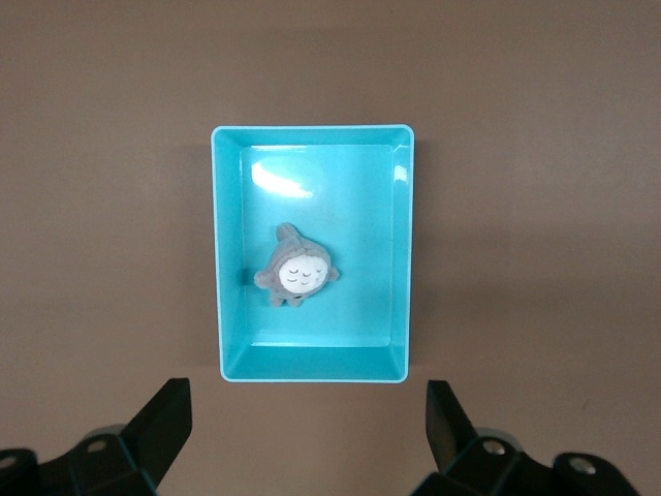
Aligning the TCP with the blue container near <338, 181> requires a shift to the right.
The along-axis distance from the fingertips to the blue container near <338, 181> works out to 42.9 cm.
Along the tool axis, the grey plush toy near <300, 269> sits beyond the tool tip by 36.3 cm.
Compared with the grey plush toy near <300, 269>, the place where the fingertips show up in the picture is lower.
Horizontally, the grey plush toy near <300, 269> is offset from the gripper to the left.
